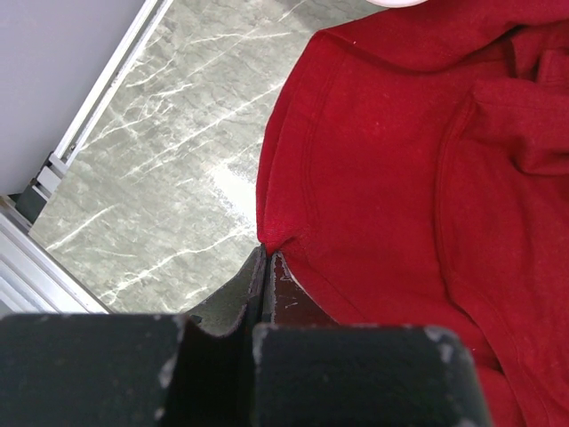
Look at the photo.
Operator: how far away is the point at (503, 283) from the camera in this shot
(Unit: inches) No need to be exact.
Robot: 12 inches
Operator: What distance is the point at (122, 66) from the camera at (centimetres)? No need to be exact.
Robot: 36 centimetres
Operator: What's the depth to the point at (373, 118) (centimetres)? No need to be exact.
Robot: 27 centimetres
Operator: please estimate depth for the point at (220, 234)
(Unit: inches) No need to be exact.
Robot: 14 inches
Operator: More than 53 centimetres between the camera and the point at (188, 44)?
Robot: No
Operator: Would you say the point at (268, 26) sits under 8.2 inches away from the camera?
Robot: No
